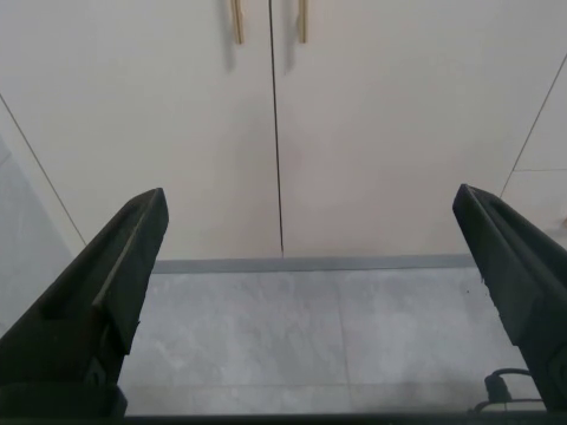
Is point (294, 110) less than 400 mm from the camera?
No
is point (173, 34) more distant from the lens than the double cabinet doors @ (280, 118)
No
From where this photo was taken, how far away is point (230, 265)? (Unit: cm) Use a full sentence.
Looking through the camera, point (230, 265) is about 93.2 cm away.
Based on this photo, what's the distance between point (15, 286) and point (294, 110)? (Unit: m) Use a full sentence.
The distance of point (15, 286) from point (294, 110) is about 0.545 m.
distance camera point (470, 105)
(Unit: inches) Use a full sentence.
Point (470, 105) has a depth from the camera of 23.5 in.
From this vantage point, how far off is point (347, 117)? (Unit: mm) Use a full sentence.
The z-distance from the camera to point (347, 117) is 607 mm.
